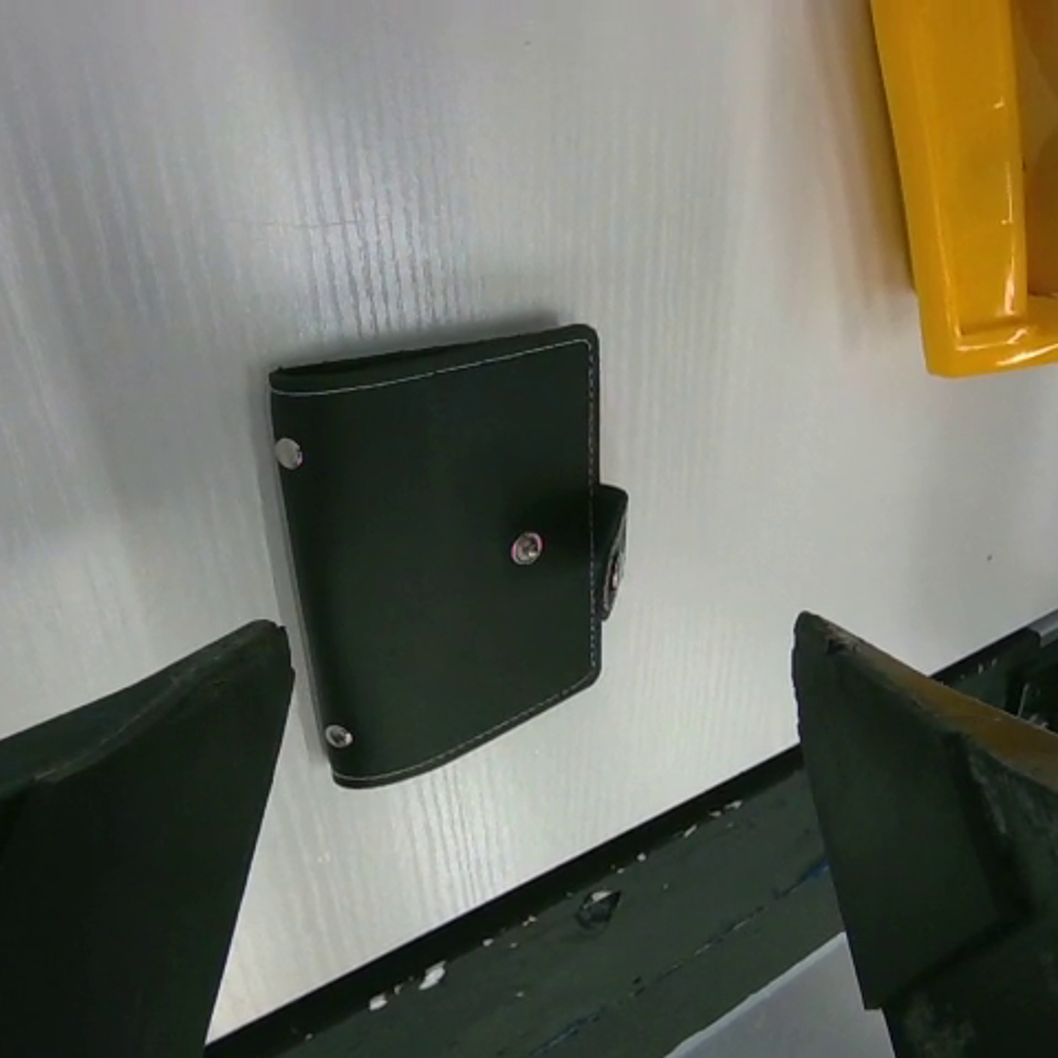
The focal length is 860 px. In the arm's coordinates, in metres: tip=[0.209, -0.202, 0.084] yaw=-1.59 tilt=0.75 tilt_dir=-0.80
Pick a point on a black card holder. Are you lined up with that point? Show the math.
Black card holder: at (459, 530)
Where the gripper would land if lowered straight down: (399, 540)
Offset right in the image ≈ 0.015 m
Offset up in the image ≈ -0.001 m
Image right, in the arm's axes = (cos(yaw), sin(yaw)) = (cos(-1.59), sin(-1.59)) = (-0.019, -1.000)
Image up, in the arm's axes = (-sin(yaw), cos(yaw)) = (1.000, -0.019)
Move = offset right × image right + offset up × image up = 0.015 × (-0.019, -1.000) + (-0.001) × (1.000, -0.019) = (-0.001, -0.015) m
New position = tip + move = (0.209, -0.202) + (-0.001, -0.015) = (0.208, -0.217) m
Distance to move = √((-0.001)² + (-0.015)²) = 0.015 m
Lined up (within 0.02 m)? 0.015 < 0.02, so yes
